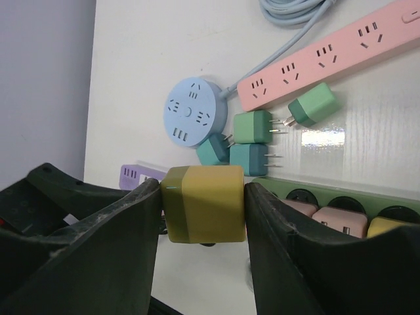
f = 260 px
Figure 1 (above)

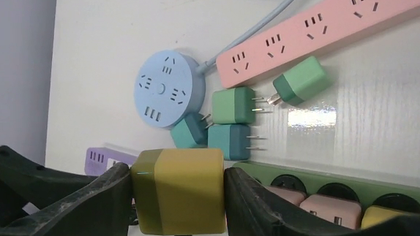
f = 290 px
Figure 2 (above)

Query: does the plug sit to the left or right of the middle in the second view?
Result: Right
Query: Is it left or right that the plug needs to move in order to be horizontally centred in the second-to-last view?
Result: Left
